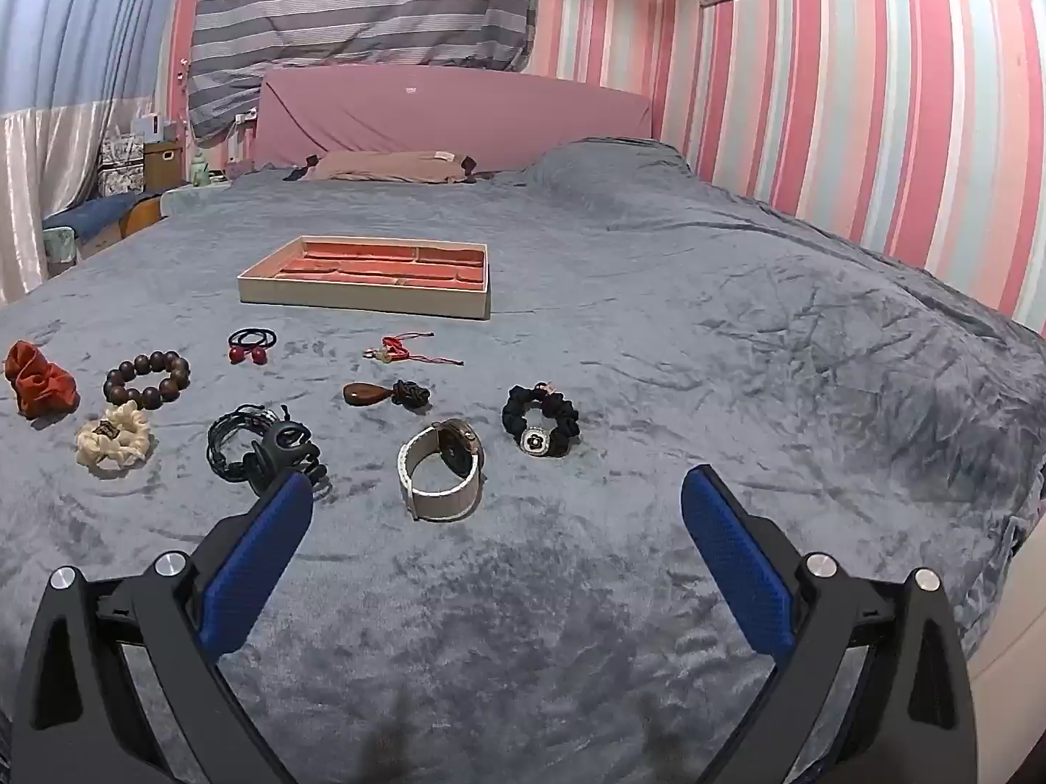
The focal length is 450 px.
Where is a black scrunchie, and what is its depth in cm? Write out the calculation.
Location: (541, 425)
Opposite edges: (501, 418), (579, 421)
Apparent size = √((579 − 501)² + (421 − 418)²) = 78 px
Physical size ≈ 6.3 cm
Distance from the camera = focal length × physical size ÷ apparent size = 450 × 6.3 ÷ 78 = 36.3 cm
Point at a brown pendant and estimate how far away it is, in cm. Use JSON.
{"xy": [385, 394], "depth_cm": 36.7}
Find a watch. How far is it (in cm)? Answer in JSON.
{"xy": [441, 468], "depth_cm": 30.8}
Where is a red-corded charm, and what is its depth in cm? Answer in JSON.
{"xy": [407, 349], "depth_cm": 45.1}
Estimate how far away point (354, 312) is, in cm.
52.1
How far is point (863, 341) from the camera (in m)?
0.418
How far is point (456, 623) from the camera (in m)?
0.194
